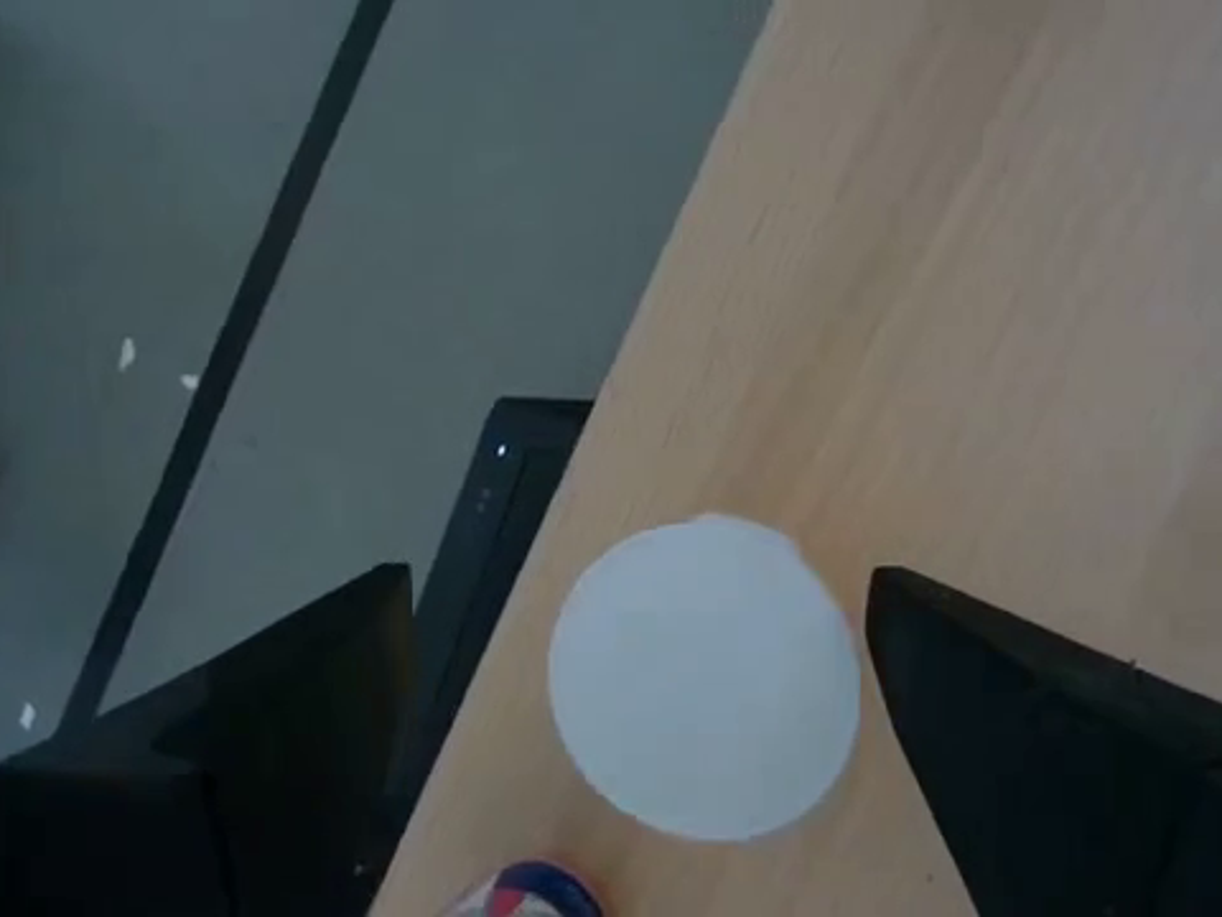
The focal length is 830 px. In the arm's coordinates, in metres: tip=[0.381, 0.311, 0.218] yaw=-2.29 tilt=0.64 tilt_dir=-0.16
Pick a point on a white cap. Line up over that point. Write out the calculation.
White cap: at (706, 676)
Spot straight below the gripper: (670, 610)
Offset right in the picture ≈ 0.004 m
Offset up in the picture ≈ -0.009 m
Picture right, in the arm's axes = (cos(yaw), sin(yaw)) = (cos(-2.29), sin(-2.29)) = (-0.659, -0.752)
Picture up, in the arm's axes = (-sin(yaw), cos(yaw)) = (0.752, -0.659)
Move = offset right × picture right + offset up × picture up = 0.004 × (-0.659, -0.752) + (-0.009) × (0.752, -0.659) = (-0.009, 0.003) m
New position = tip + move = (0.381, 0.311) + (-0.009, 0.003) = (0.372, 0.314) m
Distance to move = √((-0.009)² + 0.003²) = 0.009 m
Lined up before moving (within 0.02 m)? 0.009 < 0.02, so yes
